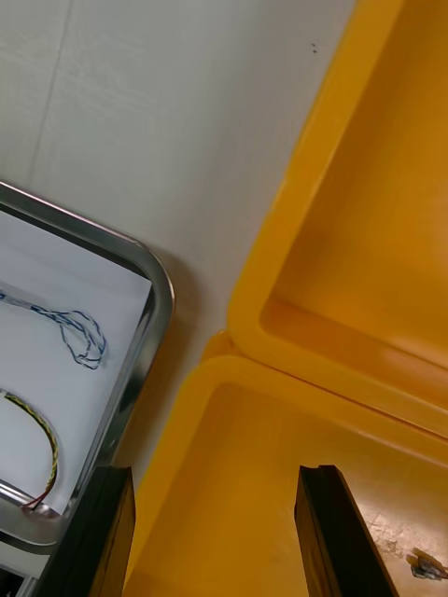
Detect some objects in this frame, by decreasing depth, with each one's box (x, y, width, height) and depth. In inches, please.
1. yellow plastic bin: [125, 355, 323, 242], 11.1 in
2. metal tray: [0, 183, 174, 370], 11.1 in
3. white paper sheet: [0, 213, 151, 300], 10.6 in
4. blue white twisted wire: [0, 289, 107, 81], 10.1 in
5. yellow plastic bin: [229, 0, 219, 437], 9.2 in

